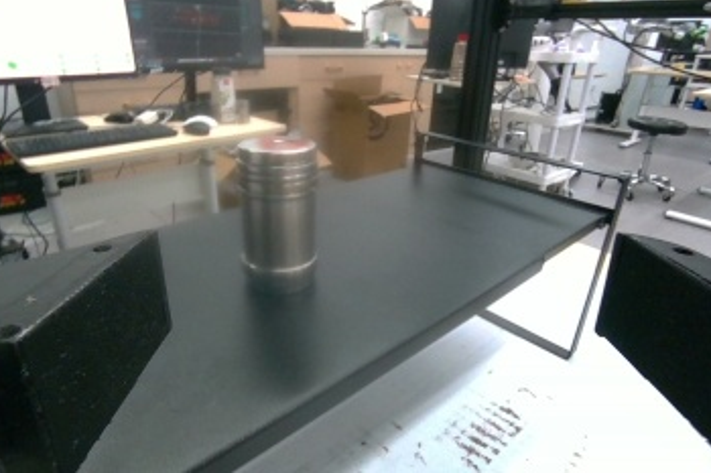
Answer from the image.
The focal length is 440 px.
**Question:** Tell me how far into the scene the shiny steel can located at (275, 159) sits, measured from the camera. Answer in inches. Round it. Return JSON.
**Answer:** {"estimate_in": 8}

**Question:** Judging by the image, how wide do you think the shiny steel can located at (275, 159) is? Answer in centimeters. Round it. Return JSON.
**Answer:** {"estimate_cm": 4}

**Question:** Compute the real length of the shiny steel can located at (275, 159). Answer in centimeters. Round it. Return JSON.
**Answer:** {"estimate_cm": 8}

